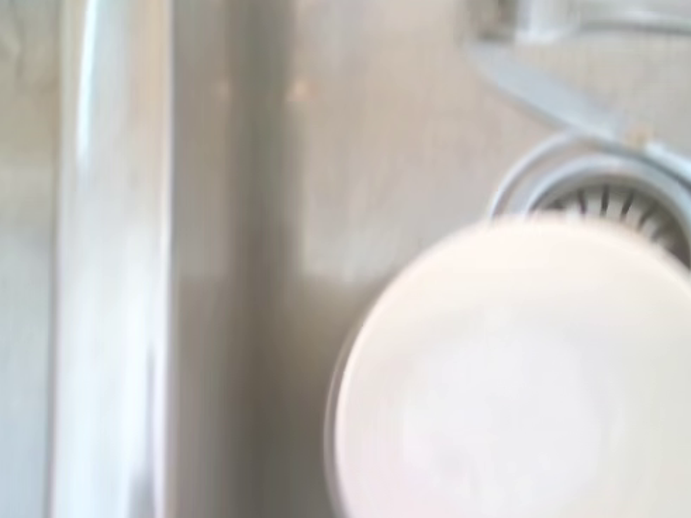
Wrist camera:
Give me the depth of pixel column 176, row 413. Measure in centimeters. Its depth is about 21.2 cm.
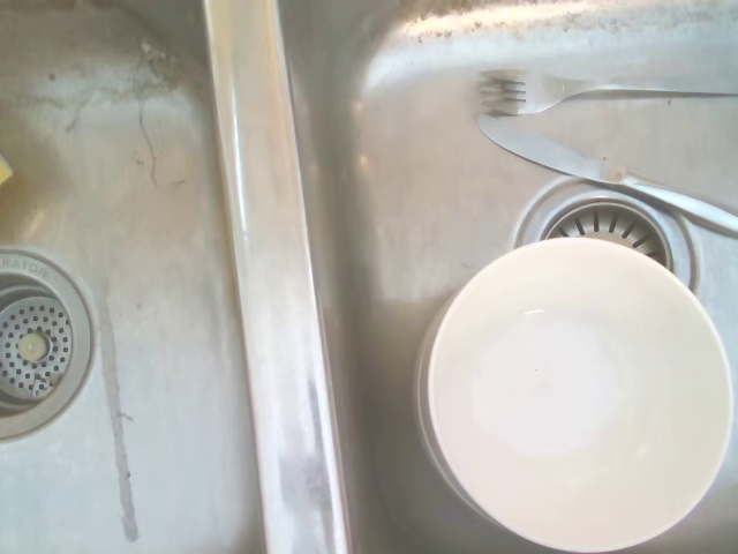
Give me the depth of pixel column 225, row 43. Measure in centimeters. Its depth is about 25.9 cm.
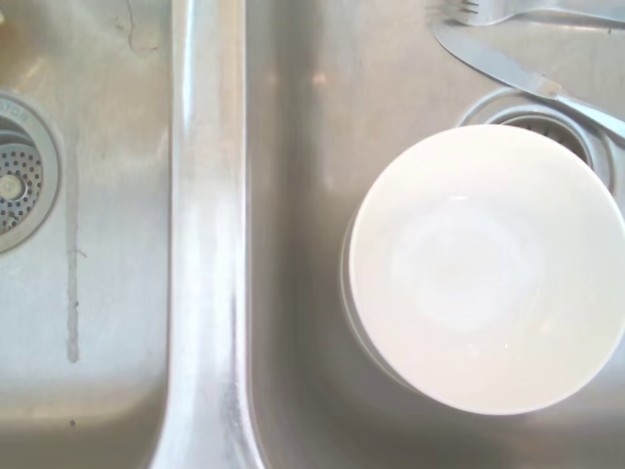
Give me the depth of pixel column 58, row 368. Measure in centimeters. Its depth is about 40.4 cm.
